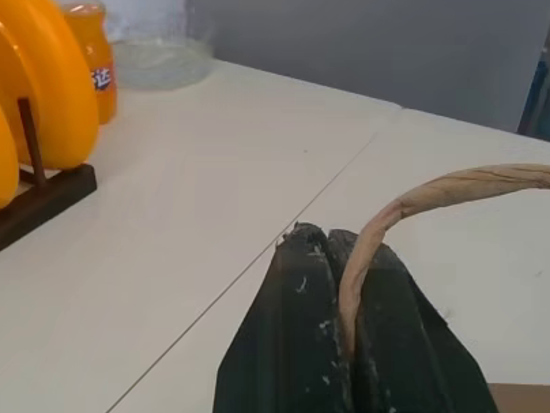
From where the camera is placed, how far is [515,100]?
750mm

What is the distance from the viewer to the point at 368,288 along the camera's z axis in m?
0.07

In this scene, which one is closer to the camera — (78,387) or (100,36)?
(78,387)

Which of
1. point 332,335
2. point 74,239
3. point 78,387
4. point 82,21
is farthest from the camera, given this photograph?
point 82,21

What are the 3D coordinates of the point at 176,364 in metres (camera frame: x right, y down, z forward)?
(-0.058, 0.093, 0.316)

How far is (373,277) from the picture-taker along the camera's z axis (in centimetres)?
7.3

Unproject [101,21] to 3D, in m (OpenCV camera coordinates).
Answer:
(-0.172, -0.184, 0.532)

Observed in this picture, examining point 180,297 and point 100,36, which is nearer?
point 180,297

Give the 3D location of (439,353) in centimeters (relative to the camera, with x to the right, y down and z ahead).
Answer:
(2.0, 1.8, 6.5)

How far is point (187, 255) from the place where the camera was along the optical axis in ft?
1.32

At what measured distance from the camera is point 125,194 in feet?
1.54

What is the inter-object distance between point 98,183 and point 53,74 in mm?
140

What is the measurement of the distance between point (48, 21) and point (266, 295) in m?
0.33

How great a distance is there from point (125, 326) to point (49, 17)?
0.20 m

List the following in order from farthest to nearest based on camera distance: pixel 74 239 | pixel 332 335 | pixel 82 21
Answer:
1. pixel 82 21
2. pixel 74 239
3. pixel 332 335

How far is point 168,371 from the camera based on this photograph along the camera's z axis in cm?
31.2

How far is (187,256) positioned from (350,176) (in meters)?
0.19

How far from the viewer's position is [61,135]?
15.68 inches

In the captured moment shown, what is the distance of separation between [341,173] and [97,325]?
0.872ft

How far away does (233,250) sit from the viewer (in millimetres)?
408

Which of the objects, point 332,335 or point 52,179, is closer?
point 332,335

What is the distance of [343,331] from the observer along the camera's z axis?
0.215ft
